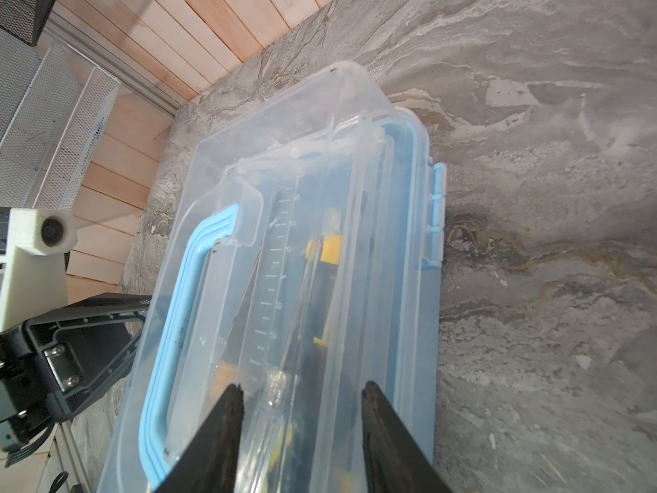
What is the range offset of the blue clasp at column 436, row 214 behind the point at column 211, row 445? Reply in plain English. 7.8 cm.
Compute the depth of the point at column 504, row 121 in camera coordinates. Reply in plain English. Around 20.3 cm.
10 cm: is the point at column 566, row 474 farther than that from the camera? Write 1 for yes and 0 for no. 1
